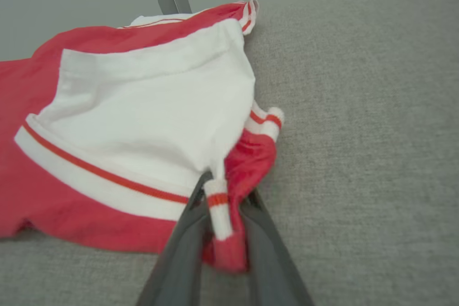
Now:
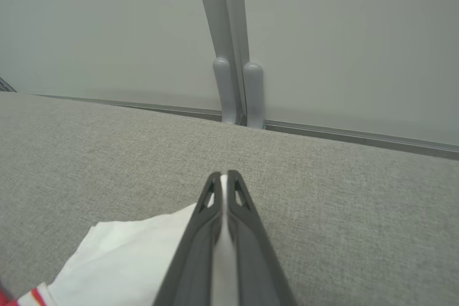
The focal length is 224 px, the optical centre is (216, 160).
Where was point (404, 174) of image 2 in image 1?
out of view
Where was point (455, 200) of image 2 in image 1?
out of view
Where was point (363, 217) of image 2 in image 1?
out of view
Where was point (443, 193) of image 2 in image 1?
out of view
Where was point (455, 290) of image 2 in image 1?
out of view
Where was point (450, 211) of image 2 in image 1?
out of view
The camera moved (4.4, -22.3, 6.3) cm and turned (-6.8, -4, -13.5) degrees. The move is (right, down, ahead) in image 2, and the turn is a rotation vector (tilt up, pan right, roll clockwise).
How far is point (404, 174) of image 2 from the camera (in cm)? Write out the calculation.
In image 1: out of view, so can't triangulate
Depth: about 16.4 cm
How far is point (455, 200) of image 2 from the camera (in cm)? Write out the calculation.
In image 1: out of view, so can't triangulate
Depth: about 14.8 cm
